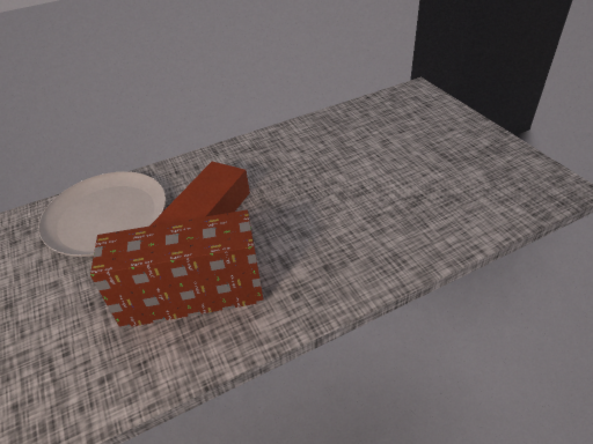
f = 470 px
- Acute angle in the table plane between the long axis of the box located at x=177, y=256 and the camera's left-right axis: 10 degrees
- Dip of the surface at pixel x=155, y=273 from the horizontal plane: 90 degrees
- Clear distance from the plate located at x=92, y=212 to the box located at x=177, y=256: 8.2 centimeters
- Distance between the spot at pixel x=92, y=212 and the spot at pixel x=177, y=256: 38.7 centimeters
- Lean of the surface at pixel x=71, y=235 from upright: 90 degrees
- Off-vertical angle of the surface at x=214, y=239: 90 degrees
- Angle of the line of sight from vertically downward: 46 degrees
